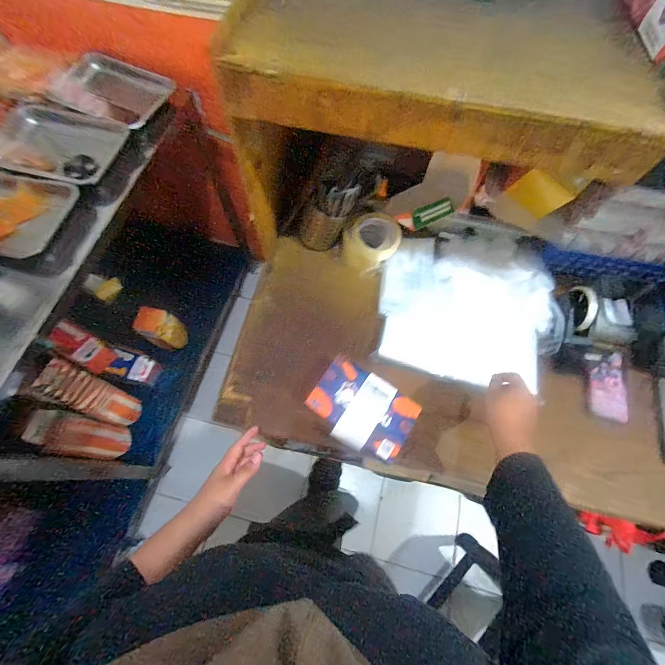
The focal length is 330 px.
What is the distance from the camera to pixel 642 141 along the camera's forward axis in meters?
0.349

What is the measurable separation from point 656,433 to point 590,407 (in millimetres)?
118

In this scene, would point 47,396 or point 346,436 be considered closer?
point 346,436

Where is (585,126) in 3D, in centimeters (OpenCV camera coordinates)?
(27.1, -22.1, 35.1)

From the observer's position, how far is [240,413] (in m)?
0.611

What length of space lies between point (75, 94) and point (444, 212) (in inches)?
41.25

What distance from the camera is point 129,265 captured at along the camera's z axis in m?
1.069

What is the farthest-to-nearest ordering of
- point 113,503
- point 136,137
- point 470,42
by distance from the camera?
1. point 113,503
2. point 136,137
3. point 470,42

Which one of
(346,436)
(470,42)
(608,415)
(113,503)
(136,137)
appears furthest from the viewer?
(113,503)

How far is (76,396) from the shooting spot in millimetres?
983

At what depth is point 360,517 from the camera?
122.9 centimetres

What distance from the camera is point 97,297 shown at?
103.0 centimetres

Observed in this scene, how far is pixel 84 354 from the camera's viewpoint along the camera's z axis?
3.469 feet

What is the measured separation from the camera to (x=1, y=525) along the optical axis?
34.72 inches

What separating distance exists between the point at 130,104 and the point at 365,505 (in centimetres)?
152.9

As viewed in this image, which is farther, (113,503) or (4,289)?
(113,503)

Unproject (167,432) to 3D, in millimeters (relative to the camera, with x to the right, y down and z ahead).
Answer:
(-631, 381, 1252)

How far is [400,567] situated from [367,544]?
0.150 meters

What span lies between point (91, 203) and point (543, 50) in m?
0.864

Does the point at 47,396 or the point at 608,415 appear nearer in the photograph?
the point at 608,415

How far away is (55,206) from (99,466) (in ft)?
2.735

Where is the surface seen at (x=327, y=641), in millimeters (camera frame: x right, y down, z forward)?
(-3, 184, 195)

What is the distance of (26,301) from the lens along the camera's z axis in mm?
718
